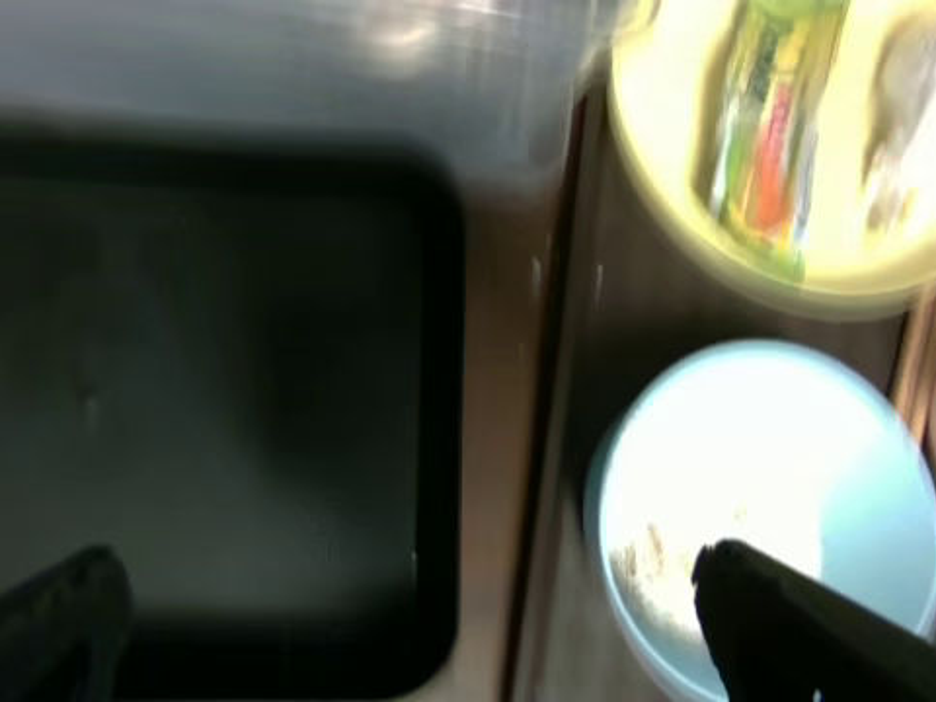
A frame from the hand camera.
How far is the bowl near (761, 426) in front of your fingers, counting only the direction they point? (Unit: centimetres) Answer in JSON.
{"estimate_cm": 13.7}

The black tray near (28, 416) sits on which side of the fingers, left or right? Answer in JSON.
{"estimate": "left"}

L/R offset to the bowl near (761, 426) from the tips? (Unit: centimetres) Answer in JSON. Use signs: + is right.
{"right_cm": 13.7}

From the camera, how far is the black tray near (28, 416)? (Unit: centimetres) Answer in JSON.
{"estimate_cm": 23.2}

